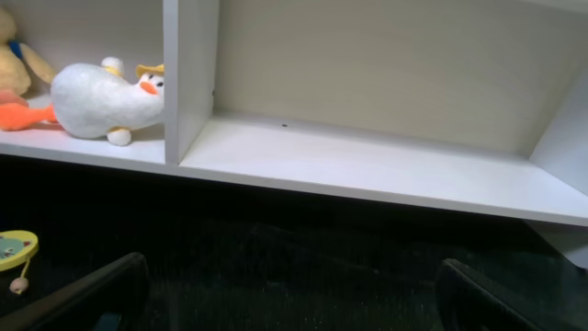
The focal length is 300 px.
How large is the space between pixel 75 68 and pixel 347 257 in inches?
13.73

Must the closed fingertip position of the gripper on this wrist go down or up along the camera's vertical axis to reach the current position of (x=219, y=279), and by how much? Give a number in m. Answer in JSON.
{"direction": "down", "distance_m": 0.078}

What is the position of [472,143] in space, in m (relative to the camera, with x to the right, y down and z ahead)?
(0.309, -0.042, 0.512)

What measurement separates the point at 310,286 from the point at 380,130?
0.294 metres

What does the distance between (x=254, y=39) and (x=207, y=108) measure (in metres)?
0.122

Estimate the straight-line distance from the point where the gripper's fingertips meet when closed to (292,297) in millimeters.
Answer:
212

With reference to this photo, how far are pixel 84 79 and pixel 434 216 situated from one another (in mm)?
480

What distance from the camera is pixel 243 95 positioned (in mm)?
463

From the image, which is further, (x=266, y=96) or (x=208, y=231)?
(x=266, y=96)

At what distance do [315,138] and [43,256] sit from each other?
12.95 inches

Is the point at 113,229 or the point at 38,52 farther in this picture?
the point at 38,52

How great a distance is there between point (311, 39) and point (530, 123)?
1.284 ft

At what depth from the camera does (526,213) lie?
1.119ft

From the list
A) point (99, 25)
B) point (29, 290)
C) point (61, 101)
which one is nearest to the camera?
point (29, 290)

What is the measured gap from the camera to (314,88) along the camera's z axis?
0.461m

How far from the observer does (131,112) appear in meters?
0.298

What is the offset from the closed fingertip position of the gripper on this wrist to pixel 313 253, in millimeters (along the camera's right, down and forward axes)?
(24, 67, 247)

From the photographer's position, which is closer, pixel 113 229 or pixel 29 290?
pixel 29 290

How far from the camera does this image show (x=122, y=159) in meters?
0.290

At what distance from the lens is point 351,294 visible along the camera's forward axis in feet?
0.995

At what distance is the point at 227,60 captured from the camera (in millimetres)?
439

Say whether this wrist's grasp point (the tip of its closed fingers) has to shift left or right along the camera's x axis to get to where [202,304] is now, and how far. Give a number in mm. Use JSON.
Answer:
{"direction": "left", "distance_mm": 80}

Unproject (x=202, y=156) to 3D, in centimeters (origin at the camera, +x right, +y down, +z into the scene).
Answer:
(-9.7, -1.3, 32.4)

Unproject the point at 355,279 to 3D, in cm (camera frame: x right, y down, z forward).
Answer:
(6.7, 11.9, 32.2)

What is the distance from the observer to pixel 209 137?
0.371m

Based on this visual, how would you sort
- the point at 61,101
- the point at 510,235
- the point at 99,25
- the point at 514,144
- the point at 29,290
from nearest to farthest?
the point at 29,290, the point at 61,101, the point at 99,25, the point at 510,235, the point at 514,144

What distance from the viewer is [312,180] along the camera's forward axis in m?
0.315
